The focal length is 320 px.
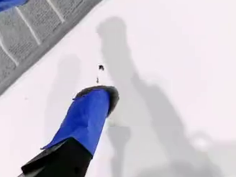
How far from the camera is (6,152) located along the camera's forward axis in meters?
0.252

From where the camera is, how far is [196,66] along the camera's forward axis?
17.2 cm

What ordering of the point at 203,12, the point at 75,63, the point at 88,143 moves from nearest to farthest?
1. the point at 88,143
2. the point at 203,12
3. the point at 75,63

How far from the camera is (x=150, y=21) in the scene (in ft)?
0.582

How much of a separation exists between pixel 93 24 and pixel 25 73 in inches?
2.62

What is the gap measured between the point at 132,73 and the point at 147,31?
0.026 metres

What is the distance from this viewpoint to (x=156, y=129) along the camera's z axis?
0.188m

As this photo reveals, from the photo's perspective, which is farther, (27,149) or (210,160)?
(27,149)

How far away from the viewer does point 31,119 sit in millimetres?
233

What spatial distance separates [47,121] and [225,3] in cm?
13.8

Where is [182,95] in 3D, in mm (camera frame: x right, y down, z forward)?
(35, 4, 178)

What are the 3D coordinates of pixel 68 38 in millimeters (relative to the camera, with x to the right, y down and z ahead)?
(-31, -32, 205)

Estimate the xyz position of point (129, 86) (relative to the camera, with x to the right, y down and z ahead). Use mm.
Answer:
(7, -1, 190)

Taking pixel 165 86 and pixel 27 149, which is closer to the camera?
pixel 165 86

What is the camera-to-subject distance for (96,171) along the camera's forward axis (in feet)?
0.699

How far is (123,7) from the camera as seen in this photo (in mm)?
183

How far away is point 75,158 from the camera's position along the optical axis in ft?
0.336

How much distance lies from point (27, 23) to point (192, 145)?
0.434 feet

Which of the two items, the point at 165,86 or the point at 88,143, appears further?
the point at 165,86

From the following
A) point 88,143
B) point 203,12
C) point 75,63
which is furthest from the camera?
point 75,63

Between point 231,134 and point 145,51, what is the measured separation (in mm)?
64

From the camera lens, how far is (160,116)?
0.608ft
